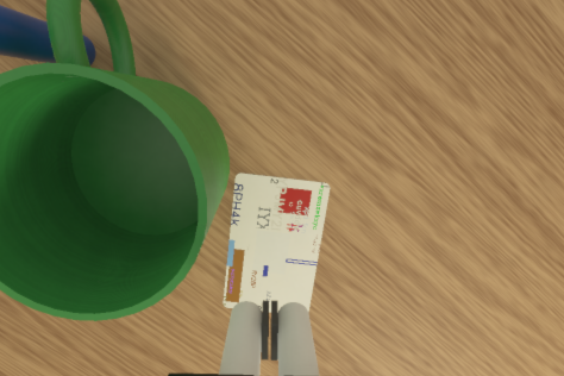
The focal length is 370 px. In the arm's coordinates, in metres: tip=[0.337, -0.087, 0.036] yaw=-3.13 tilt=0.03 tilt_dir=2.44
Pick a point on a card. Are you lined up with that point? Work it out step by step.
Card: at (274, 239)
Going straight down, the gripper lands at: (267, 235)
Gap right in the image ≈ 0.004 m
Gap up in the image ≈ -0.003 m
Image right, in the arm's axes = (cos(yaw), sin(yaw)) = (cos(-3.13), sin(-3.13)) = (-1.000, -0.012)
Image up, in the arm's axes = (-sin(yaw), cos(yaw)) = (0.012, -1.000)
Move = gap right * image right + gap up * image up = 0.004 * (-1.000, -0.012) + (-0.003) * (0.012, -1.000) = (-0.004, 0.003) m
Goal = tip + move = (0.337, -0.087) + (-0.004, 0.003) = (0.333, -0.084) m
Length of the move = sqrt((-0.004)^2 + 0.003^2) = 0.005 m
Lined up (within 0.02 m)? 0.005 < 0.02, so yes
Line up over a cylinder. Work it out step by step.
Cylinder: at (7, 31)
Going straight down, the gripper lands at: (267, 235)
Gap right in the image ≈ -0.089 m
Gap up in the image ≈ 0.097 m
Image right, in the arm's axes = (cos(yaw), sin(yaw)) = (cos(-3.13), sin(-3.13)) = (-1.000, -0.012)
Image up, in the arm's axes = (-sin(yaw), cos(yaw)) = (0.012, -1.000)
Move = gap right * image right + gap up * image up = -0.089 * (-1.000, -0.012) + 0.097 * (0.012, -1.000) = (0.090, -0.096) m
Goal = tip + move = (0.337, -0.087) + (0.090, -0.096) = (0.427, -0.183) m
Length of the move = sqrt(0.090^2 + (-0.096)^2) = 0.132 m
Lined up already (within 0.02 m)? 0.132 >= 0.02, so no
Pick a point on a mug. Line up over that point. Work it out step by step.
Mug: at (87, 173)
Going straight down, the gripper lands at: (267, 235)
Gap right in the image ≈ -0.100 m
Gap up in the image ≈ 0.036 m
Image right, in the arm's axes = (cos(yaw), sin(yaw)) = (cos(-3.13), sin(-3.13)) = (-1.000, -0.012)
Image up, in the arm's axes = (-sin(yaw), cos(yaw)) = (0.012, -1.000)
Move = gap right * image right + gap up * image up = -0.100 * (-1.000, -0.012) + 0.036 * (0.012, -1.000) = (0.100, -0.035) m
Goal = tip + move = (0.337, -0.087) + (0.100, -0.035) = (0.437, -0.122) m
Length of the move = sqrt(0.100^2 + (-0.035)^2) = 0.106 m
Lined up already (within 0.02 m)? 0.106 >= 0.02, so no
